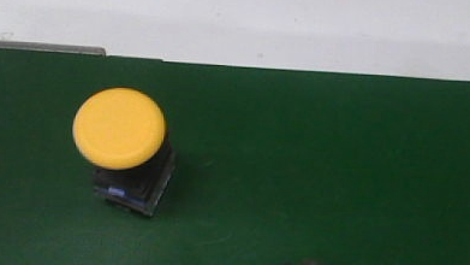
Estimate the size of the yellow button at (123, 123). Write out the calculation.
Real size ≈ 3.8 cm
Edge pixels: (88, 159), (149, 98)
Size in the image = √((149 - 88)² + (159 - 98)²) = 86 px
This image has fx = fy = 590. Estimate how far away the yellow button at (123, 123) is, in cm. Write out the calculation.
Depth = focal length · real size / size in the image = 590 · 3.8 / 86 = 26.1 cm
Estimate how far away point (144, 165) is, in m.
0.29
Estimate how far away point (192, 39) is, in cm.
43.7
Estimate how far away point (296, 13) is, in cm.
45.7
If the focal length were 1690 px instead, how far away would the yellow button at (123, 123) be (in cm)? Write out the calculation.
Depth = focal length · real size / size in the image = 1690 · 3.8 / 86 = 74.7 cm
